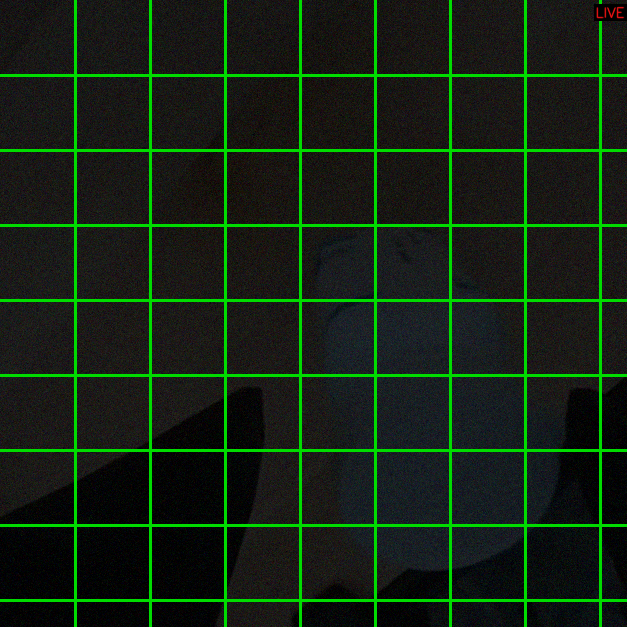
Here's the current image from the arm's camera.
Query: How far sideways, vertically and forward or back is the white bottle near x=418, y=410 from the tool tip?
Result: Approximately 0.2 centimetres left, 1.0 centimetres up and 1.4 centimetres back.
